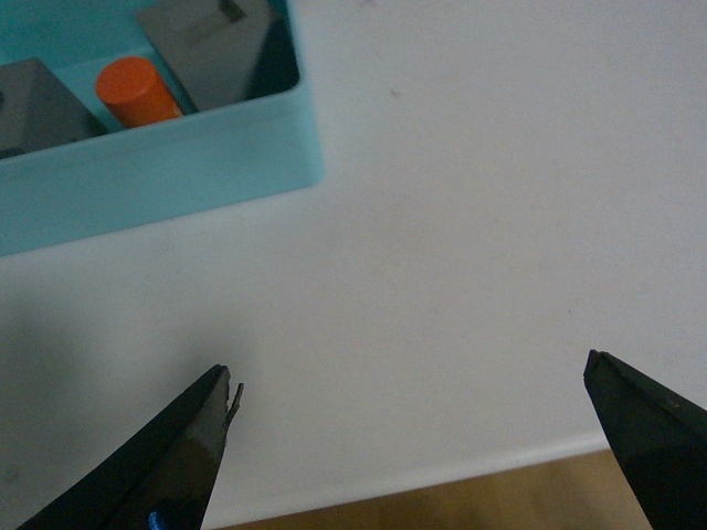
The horizontal direction the blue box located at (x=254, y=148) must move in the image to reach the orange cylinder located at (x=130, y=87) is left.
Gripper direction (vertical, image) to get away from the orange cylinder located at (x=130, y=87): down.
